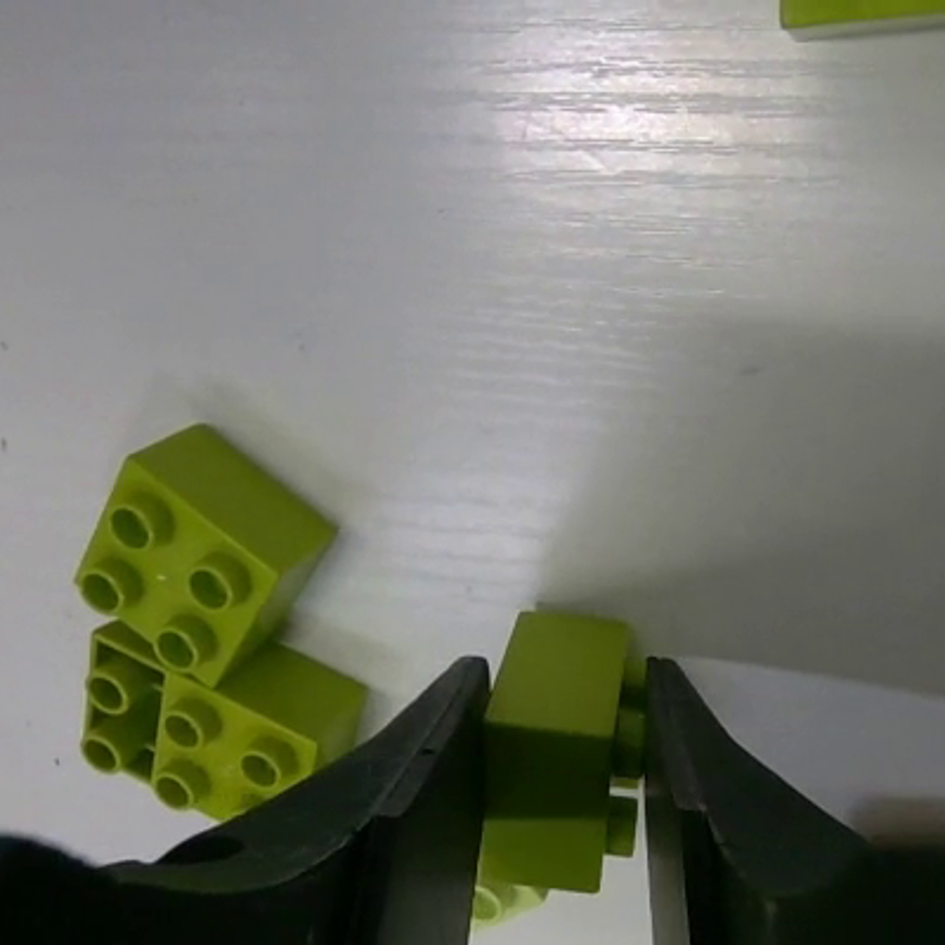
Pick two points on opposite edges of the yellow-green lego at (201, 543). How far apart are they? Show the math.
Physical size ≈ 3.5 cm
Endpoints: (134, 627), (260, 470)
Size in the image = √((260 - 134)² + (627 - 470)²) = 201 px
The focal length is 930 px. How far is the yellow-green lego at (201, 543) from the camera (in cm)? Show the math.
Depth = focal length × physical size / size in the image = 930 × 3.5 / 201 = 16.2 cm
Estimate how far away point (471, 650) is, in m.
0.169
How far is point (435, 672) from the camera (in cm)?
17.3
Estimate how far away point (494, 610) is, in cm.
16.4
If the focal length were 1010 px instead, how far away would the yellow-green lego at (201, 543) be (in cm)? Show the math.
Depth = focal length × physical size / size in the image = 1010 × 3.5 / 201 = 17.6 cm
